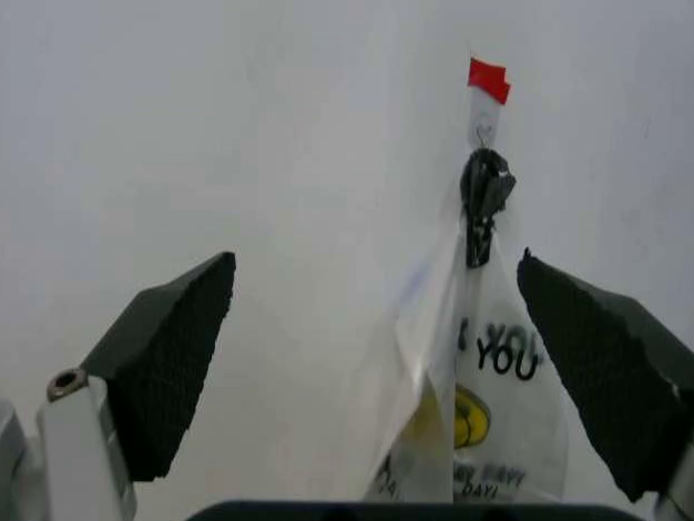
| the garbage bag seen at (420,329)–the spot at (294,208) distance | 6.9 in. |
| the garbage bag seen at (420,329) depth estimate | 15.7 in. |
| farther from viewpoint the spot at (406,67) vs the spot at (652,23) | The spot at (652,23). |
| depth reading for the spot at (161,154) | 14.7 in. |
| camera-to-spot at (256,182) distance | 15.6 in. |
